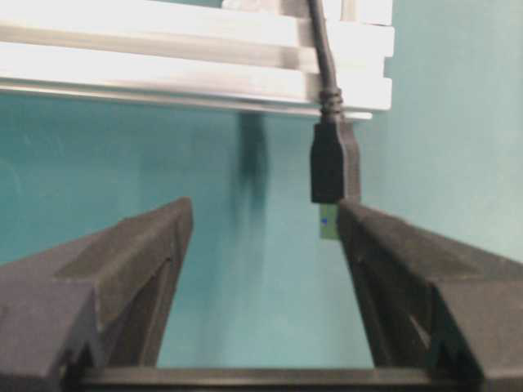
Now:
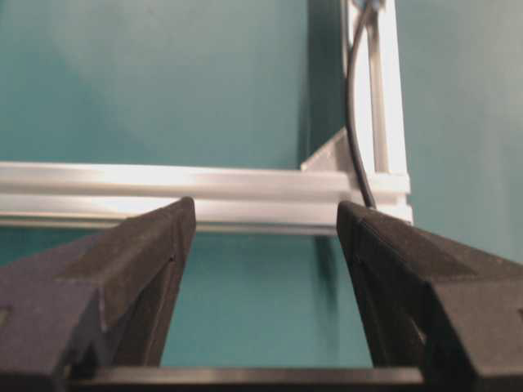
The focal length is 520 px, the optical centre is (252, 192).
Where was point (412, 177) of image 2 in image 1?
[396, 30]
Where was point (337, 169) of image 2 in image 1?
[282, 11]
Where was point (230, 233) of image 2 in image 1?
[108, 105]
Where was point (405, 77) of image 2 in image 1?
out of view
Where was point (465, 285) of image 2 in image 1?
on the gripper
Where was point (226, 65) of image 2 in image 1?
out of view
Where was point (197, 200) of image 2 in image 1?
[42, 49]
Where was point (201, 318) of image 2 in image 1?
[60, 232]
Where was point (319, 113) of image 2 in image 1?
out of view
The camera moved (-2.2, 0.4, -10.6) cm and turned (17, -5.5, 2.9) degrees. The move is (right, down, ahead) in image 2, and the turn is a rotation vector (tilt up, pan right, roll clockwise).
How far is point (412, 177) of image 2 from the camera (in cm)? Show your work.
Same point in image 1: (396, 30)
Lens distortion: small
Without the rotation = (396, 30) rotated by (-17, 5.5, -2.9) degrees = (439, 179)
Disparity in x = 439 - 412 = 27 px
Pixels from centre = 439 - 252 = 187 px
Depth = (focal length * move right - pixels from centre * move ahead) / disparity = (520 * (-2.2) - 187 * (-10.6)) / 27 = (-1144 - (-1982.2)) / 27 = 838.2 / 27 = 31.0 cm
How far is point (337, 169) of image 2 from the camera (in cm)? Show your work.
Same point in image 1: (282, 11)
Lens distortion: small
Without the rotation = (282, 11) rotated by (-17, 5.5, -2.9) degrees = (325, 169)
Disparity in x = 325 - 337 = -12 px
Pixels from centre = 325 - 252 = 73 px
Depth = (focal length * move right - pixels from centre * move ahead) / disparity = (520 * (-2.2) - 73 * (-10.6)) / (-12) = (-1144 - (-773.8)) / (-12) = -370.2 / (-12) = 30.8 cm
